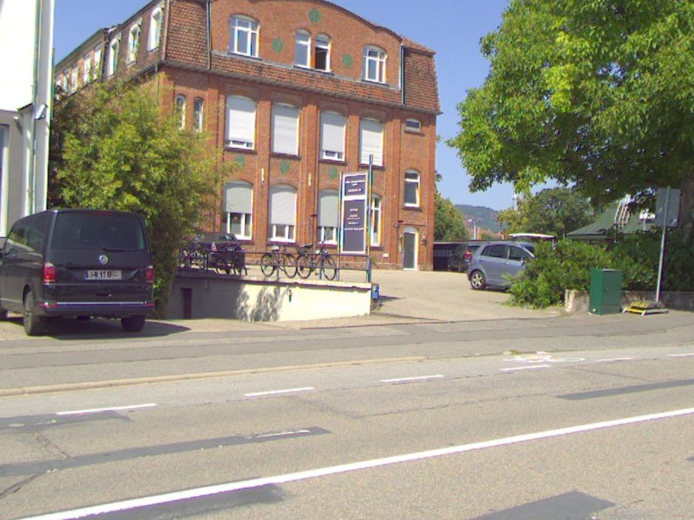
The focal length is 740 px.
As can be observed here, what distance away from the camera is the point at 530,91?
21710 mm

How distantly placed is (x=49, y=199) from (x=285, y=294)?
6.62 meters

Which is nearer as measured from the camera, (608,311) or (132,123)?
(132,123)

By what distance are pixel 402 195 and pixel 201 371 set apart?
116 feet

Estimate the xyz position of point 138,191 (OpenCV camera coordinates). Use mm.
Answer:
(-4665, -1479, 16070)

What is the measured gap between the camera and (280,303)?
67.1 ft

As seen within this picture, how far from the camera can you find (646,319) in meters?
18.2

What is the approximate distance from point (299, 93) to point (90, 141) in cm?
2221

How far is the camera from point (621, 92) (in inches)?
733

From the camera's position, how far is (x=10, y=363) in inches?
364

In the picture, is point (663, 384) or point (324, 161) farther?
point (324, 161)

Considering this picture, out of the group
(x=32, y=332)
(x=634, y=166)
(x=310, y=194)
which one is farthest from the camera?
(x=310, y=194)

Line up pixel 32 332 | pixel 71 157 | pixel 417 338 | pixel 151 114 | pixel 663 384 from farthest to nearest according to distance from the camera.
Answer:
pixel 151 114 > pixel 71 157 > pixel 417 338 > pixel 32 332 > pixel 663 384

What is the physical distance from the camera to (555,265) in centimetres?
1926

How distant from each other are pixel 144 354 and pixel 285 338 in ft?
9.87

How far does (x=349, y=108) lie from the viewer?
39603mm

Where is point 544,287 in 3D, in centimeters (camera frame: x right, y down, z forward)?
(489, 65, 1887)

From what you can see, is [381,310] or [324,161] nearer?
[381,310]

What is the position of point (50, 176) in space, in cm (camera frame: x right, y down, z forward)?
(-698, -188, 1679)

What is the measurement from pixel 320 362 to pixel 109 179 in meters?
7.97

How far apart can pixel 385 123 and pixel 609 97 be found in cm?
2313

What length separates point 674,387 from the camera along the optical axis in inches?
362

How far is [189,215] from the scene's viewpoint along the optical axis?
17.4 m
